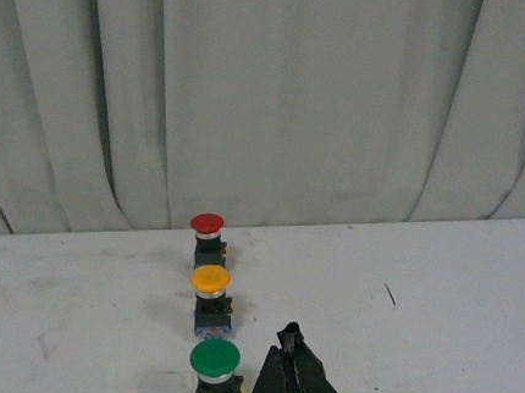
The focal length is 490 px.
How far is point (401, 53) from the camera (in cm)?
52.7
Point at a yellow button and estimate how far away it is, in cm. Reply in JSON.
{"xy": [210, 277], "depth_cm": 45.6}
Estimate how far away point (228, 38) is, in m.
0.515
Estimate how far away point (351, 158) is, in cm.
60.9
